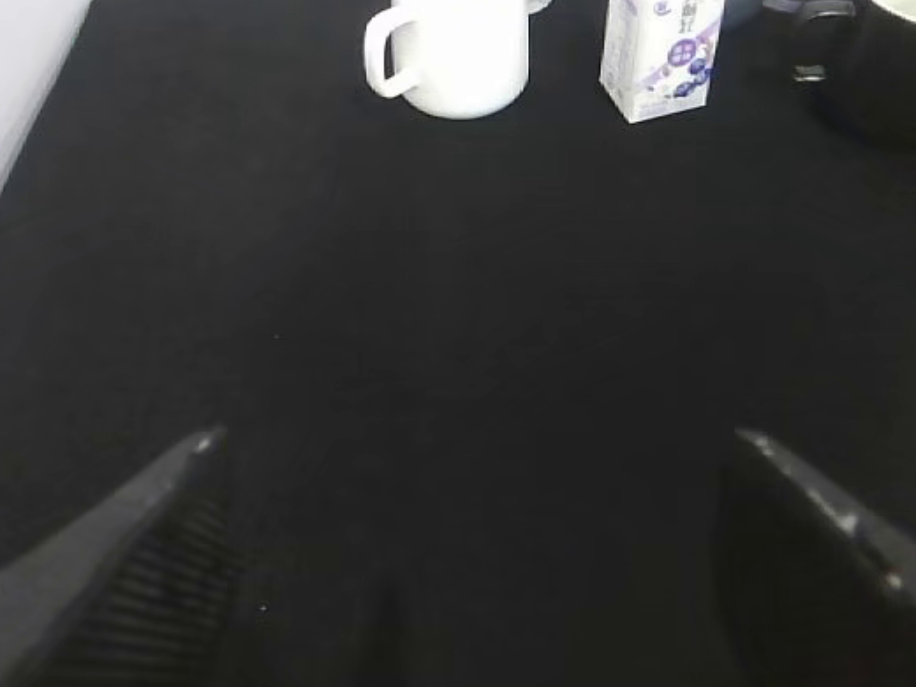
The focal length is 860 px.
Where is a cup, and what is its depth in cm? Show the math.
Position in the image: (455, 22)
Opposite edges: (369, 25), (527, 25)
Span in the image = 527 - 369 = 158 px
Actual span ≈ 9.8 cm
Distance = focal length × actual span / span in the image = 860 × 9.8 / 158 = 53.3 cm
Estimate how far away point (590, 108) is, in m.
0.555
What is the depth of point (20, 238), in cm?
48.4
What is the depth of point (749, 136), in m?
0.530
